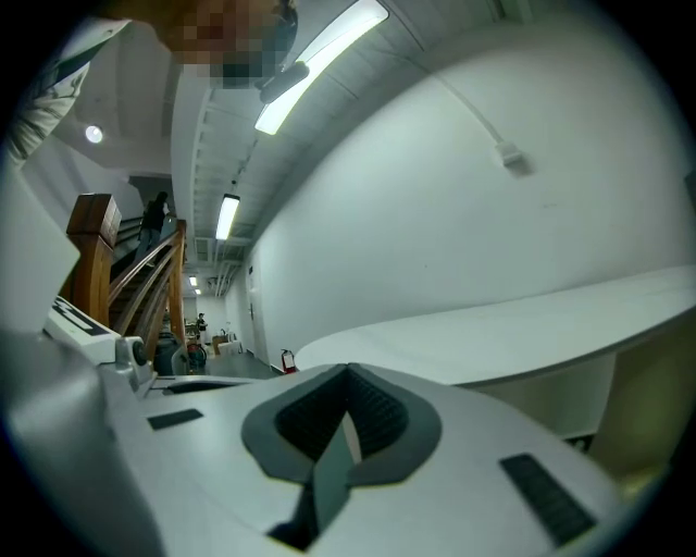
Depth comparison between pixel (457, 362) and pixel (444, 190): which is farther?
Pixel (444, 190)

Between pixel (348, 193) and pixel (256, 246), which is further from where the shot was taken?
Pixel (256, 246)

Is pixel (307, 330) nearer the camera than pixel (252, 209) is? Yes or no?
Yes

